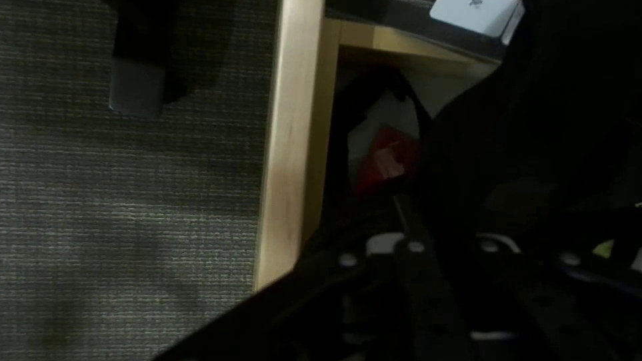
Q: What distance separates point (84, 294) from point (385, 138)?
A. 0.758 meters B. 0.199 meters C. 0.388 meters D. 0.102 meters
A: A
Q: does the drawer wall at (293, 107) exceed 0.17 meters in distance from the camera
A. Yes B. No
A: A
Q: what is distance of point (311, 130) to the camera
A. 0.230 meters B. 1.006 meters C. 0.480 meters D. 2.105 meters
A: A
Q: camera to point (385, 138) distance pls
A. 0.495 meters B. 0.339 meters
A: B
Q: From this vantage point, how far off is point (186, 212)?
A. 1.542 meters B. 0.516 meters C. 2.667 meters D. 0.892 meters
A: D
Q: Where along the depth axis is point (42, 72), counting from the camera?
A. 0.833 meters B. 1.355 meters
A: A
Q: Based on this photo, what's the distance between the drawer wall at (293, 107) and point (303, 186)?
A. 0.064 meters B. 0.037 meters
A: B
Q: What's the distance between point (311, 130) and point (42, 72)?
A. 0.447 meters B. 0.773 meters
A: B
